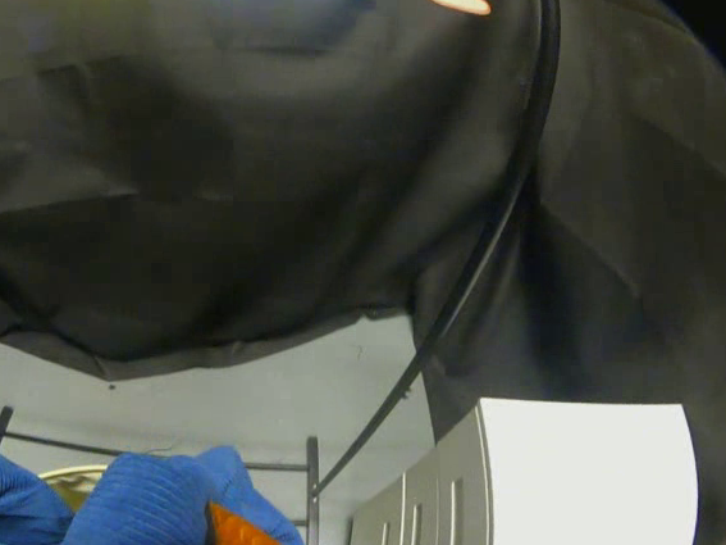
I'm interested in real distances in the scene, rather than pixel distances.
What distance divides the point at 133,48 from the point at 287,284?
729 millimetres

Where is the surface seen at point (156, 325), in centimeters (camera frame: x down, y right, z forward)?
(14.4, -50.2, 90.7)

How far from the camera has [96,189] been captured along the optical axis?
69.1cm

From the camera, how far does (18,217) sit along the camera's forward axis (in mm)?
641

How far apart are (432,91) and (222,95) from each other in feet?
1.568

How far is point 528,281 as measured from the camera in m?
1.046

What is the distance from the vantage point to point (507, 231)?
43.70 inches

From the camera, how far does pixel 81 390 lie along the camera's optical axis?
0.819 m

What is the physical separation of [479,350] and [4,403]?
52.20 inches

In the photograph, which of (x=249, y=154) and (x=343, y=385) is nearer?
(x=249, y=154)

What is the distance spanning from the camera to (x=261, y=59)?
0.695m

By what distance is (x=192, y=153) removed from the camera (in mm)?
738

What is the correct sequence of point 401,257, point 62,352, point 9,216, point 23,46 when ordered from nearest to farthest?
point 23,46
point 9,216
point 62,352
point 401,257

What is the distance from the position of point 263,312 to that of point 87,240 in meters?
0.496

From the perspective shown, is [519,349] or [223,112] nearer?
[223,112]

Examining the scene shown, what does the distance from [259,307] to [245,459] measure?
44.0cm

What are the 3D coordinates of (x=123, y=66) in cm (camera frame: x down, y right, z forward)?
(-47.3, -39.5, 60.1)

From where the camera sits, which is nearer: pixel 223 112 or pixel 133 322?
pixel 223 112

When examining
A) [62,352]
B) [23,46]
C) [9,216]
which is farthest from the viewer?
[62,352]

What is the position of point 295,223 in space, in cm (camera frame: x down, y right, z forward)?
(-12.6, -15.1, 93.2)

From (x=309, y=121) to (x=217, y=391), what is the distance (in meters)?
0.773

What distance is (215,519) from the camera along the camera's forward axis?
0.103 metres

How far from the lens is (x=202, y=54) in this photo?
0.647 metres
